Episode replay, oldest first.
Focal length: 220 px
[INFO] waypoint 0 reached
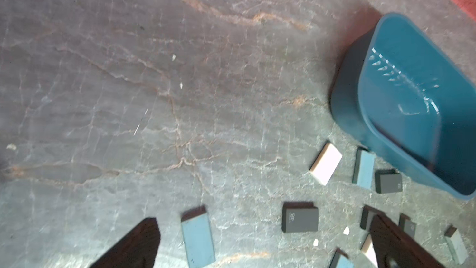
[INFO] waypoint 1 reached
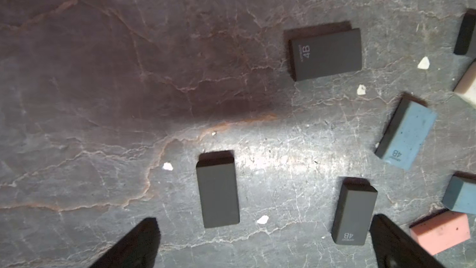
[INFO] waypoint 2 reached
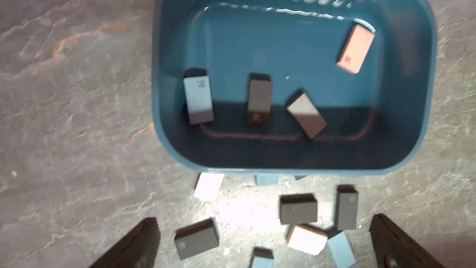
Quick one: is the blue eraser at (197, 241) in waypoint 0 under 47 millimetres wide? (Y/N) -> Y
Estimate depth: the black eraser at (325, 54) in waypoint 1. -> It's 135 millimetres away.
